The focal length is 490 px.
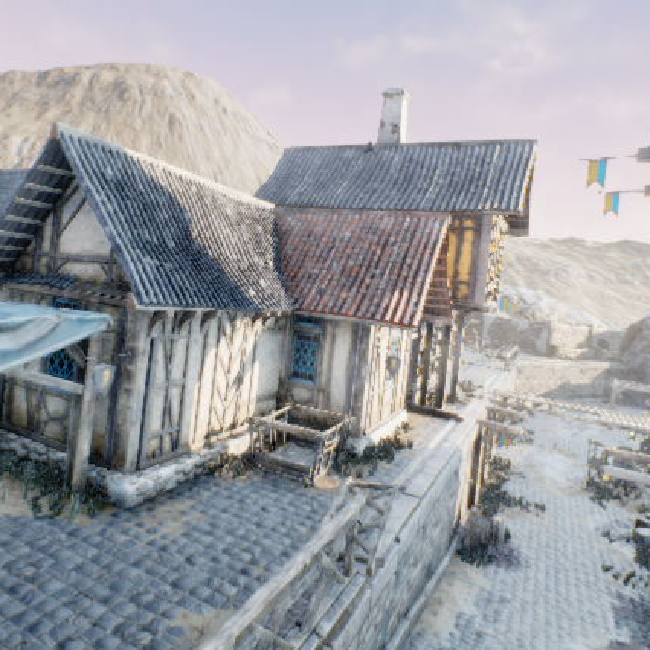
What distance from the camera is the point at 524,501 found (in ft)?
64.9

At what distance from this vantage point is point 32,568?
21.1 feet

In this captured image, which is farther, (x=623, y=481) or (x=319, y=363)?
(x=623, y=481)

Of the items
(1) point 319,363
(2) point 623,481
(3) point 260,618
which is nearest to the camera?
(3) point 260,618

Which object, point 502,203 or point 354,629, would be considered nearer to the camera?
point 354,629

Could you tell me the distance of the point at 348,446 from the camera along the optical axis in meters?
11.9

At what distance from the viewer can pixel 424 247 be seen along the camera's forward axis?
1270 centimetres

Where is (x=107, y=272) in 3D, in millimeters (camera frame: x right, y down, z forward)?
(-4152, -1031, 9058)

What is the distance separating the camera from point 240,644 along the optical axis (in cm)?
558

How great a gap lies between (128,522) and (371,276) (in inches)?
303

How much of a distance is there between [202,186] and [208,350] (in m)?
4.45

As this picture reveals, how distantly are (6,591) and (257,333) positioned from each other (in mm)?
6865

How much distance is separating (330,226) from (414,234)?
8.28 feet

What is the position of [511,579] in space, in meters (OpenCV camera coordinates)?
(4.97, 6.71, 14.04)

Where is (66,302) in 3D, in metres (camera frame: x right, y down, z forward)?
(-5.00, -0.46, 9.19)

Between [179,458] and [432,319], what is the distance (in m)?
9.17

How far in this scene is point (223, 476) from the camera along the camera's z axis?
10.1 meters

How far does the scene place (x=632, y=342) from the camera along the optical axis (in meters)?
48.8

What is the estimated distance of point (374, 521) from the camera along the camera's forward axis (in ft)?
29.5

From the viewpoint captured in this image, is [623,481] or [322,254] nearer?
[322,254]

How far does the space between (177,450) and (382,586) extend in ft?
14.7

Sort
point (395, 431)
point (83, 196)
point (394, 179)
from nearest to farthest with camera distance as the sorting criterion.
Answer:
point (83, 196) < point (395, 431) < point (394, 179)

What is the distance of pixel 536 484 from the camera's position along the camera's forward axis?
2182 centimetres
